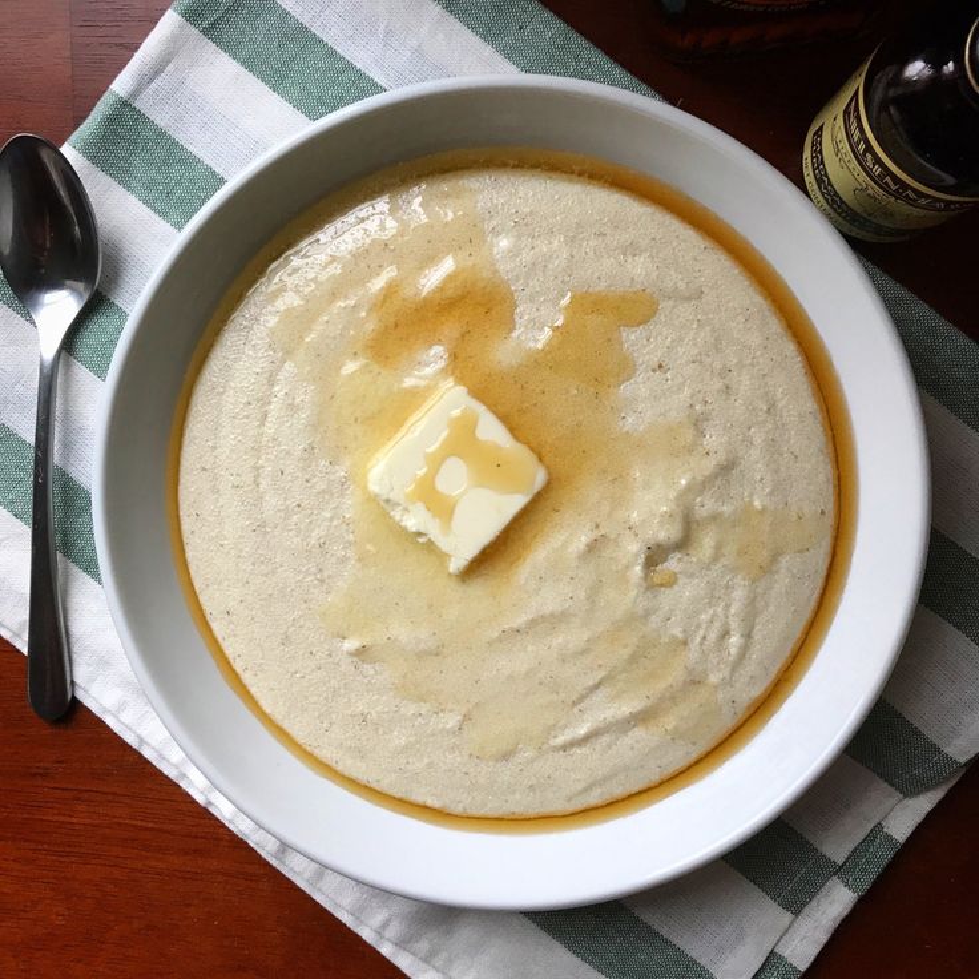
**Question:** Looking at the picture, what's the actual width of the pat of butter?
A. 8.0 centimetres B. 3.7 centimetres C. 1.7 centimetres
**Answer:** B

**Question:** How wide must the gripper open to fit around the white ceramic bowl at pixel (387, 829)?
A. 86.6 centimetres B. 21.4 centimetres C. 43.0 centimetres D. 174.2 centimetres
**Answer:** B

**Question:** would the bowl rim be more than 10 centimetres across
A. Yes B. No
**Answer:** A

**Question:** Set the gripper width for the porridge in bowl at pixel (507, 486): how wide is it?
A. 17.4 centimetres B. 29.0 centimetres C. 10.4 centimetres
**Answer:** A

